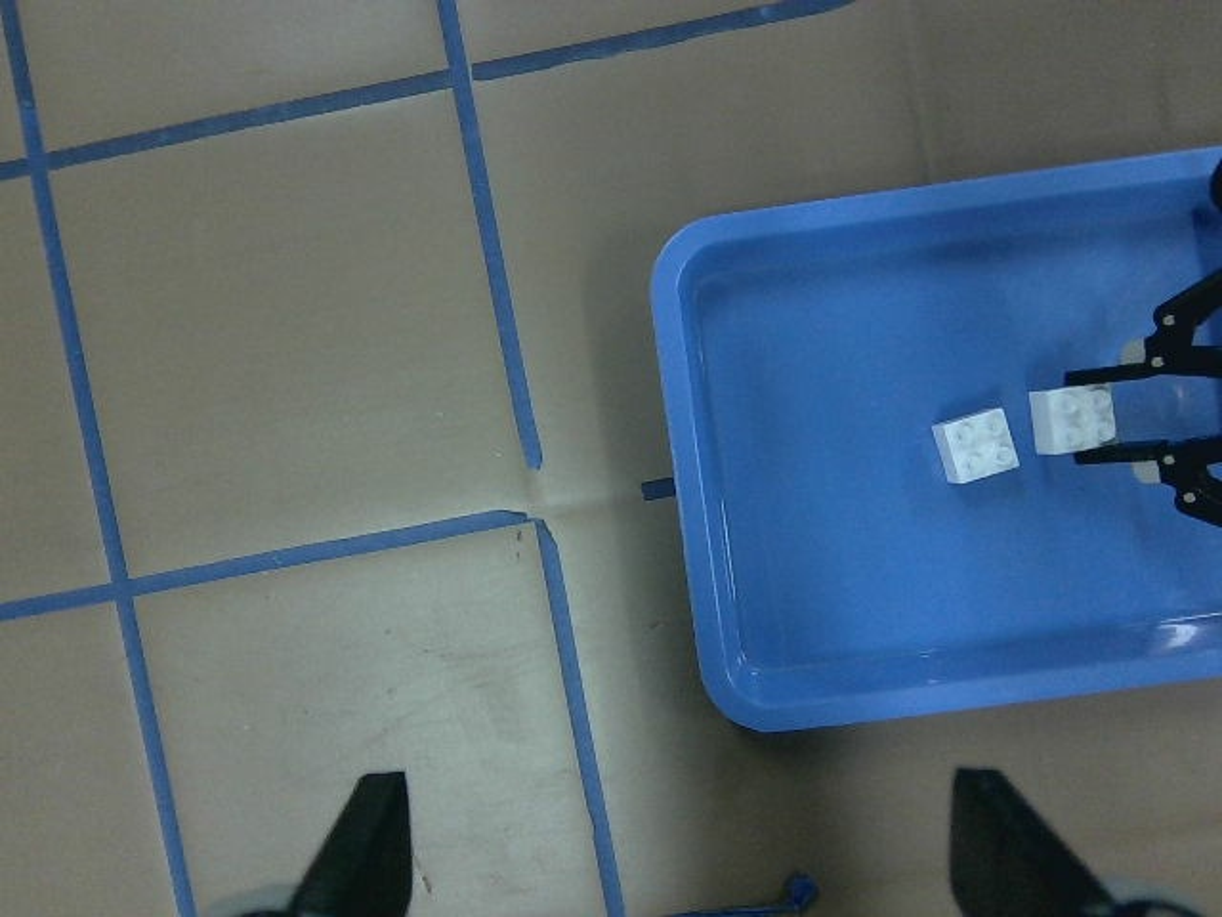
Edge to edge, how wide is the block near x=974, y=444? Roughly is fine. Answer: Side to side, the width of the block near x=974, y=444 is about 4 cm.
